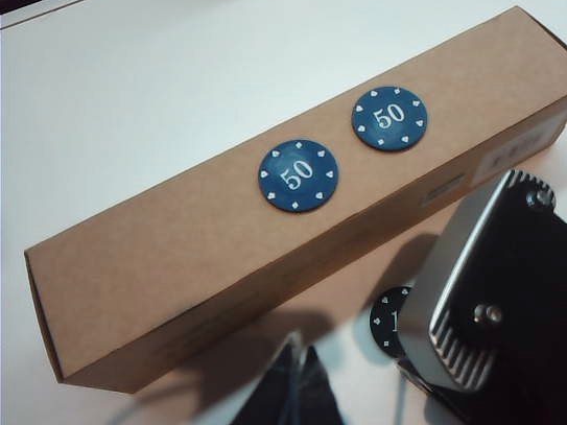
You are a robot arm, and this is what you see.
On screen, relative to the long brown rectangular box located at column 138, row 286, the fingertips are lower.
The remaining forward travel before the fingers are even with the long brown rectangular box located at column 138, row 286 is 3.6 inches.
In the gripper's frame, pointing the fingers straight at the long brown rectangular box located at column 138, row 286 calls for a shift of 3.2 inches left and 2.5 inches down.
